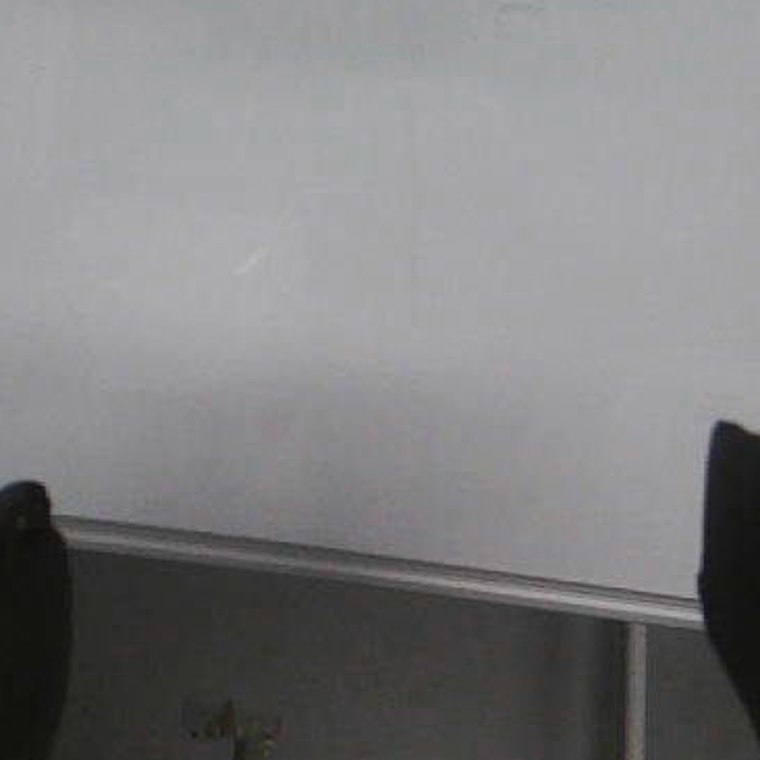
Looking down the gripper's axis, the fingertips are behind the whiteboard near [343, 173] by 22.1 centimeters.
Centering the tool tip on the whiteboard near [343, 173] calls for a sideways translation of 1.4 centimeters to the left.
